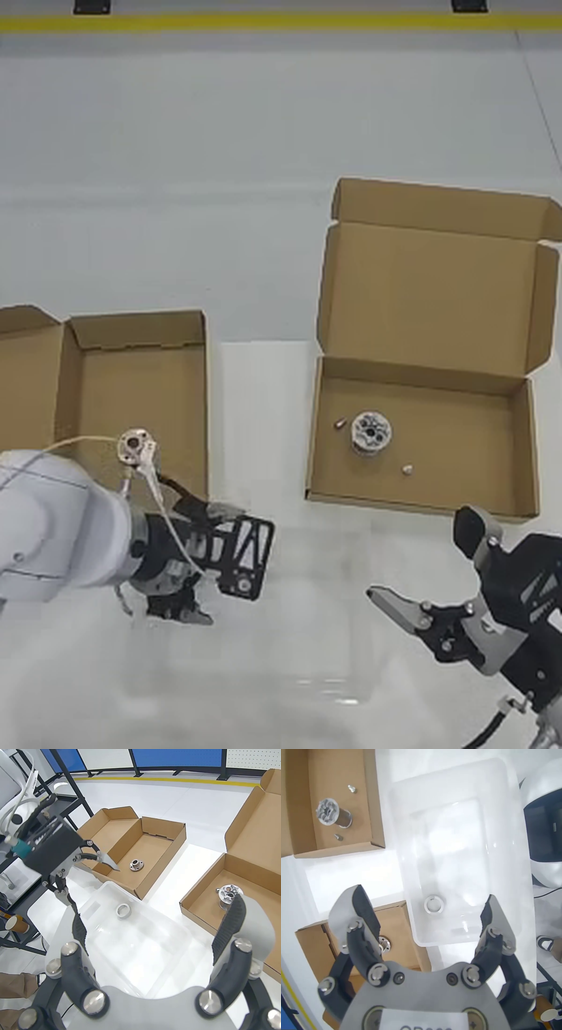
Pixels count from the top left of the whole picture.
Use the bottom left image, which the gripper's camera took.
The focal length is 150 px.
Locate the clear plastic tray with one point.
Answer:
[151,944]

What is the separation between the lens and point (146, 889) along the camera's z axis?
1.673 feet

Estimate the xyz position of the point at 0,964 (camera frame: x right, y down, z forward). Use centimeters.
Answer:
(-112.0, 60.0, 130.8)

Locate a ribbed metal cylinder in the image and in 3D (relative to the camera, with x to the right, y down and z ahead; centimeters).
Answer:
(227, 893), at (21.8, 1.5, 36.8)

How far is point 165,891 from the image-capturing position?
498mm

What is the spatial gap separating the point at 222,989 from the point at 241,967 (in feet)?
0.04

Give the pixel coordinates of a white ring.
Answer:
(124, 910)

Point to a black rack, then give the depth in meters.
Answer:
[64, 800], 0.830 meters

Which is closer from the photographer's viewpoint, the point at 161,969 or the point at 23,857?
the point at 23,857

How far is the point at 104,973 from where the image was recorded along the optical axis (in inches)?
16.76

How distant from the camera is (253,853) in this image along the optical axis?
0.37 m

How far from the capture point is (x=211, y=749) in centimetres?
145.5

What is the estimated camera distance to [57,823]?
187 millimetres

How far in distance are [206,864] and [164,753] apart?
2027mm

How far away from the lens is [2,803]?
9.65 inches

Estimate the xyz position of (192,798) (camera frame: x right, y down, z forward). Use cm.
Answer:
(54.7, -96.5, 157.4)

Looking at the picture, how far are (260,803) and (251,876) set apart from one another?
21.5 cm

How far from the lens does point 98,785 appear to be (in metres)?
2.57

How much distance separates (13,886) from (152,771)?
2255 mm

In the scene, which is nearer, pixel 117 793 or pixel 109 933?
pixel 109 933

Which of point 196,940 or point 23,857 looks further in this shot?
point 196,940
